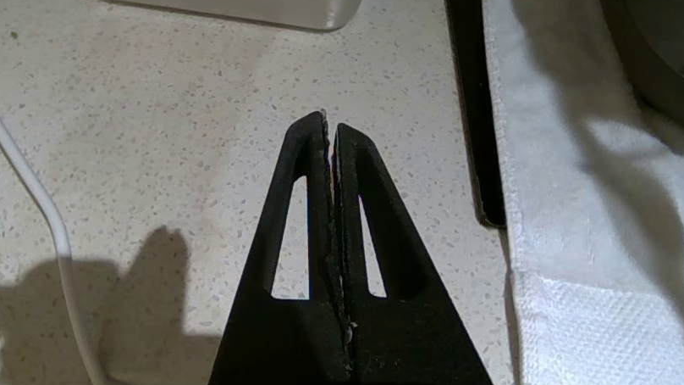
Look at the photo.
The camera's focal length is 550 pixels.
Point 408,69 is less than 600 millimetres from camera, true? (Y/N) Y
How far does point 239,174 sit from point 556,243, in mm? 192 millimetres
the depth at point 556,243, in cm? 34.2 centimetres
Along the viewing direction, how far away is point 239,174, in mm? 336 millimetres
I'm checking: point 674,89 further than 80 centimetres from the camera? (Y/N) N
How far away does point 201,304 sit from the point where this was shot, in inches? 11.5 inches
